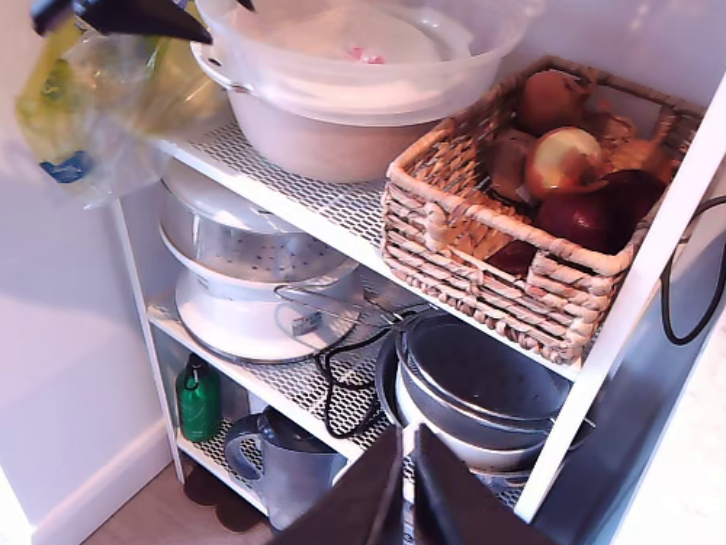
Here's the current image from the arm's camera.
(1) Has the lid near 359,41 got more than 39 cm of space between it and the camera? Answer yes or no.
Solution: yes
(2) what depth is the point at 55,22 at
Use cm. Just the number.
Solution: 43.3
(3) Need depth of the point at 668,48 from the camera. Use cm. Just the number.
Solution: 65.5
(4) How much farther into the scene does the point at 3,519 lie than the point at 315,326 (cm)? Just the number.
Solution: 23.2
(5) Answer this for the image: the point at 312,541 closer to the camera than the point at 179,455? Answer yes or no.
Solution: yes
(6) Can you tell how far the point at 173,535 is from the camera (cm)? Just the number.
Solution: 123.0
